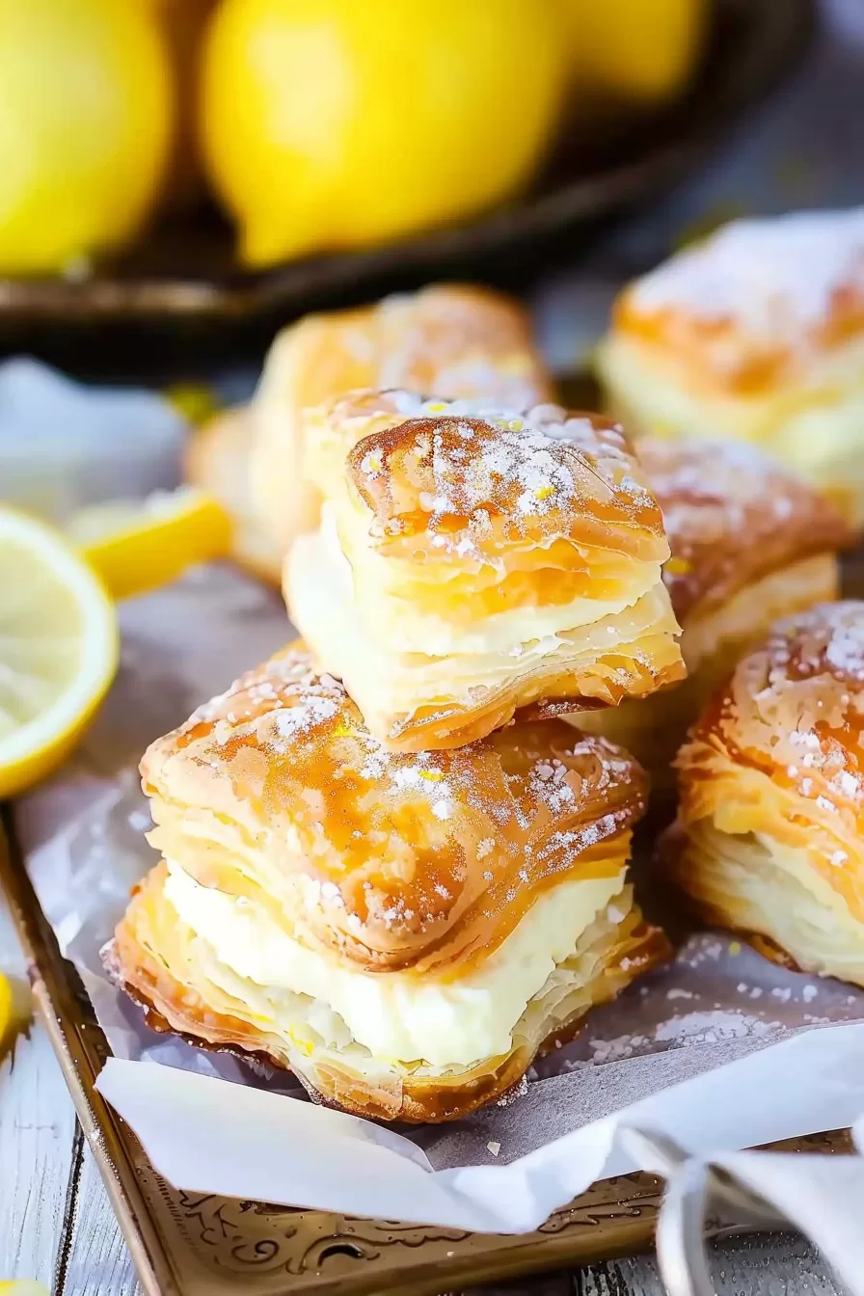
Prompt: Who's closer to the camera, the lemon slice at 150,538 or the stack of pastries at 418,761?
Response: the stack of pastries

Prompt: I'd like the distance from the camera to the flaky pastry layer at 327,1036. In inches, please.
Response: 10.0 inches

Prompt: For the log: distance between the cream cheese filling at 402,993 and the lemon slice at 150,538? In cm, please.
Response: 12.4 centimetres

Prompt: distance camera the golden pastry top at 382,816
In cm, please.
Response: 24.9 centimetres

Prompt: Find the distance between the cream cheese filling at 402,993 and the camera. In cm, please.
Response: 24.9 centimetres

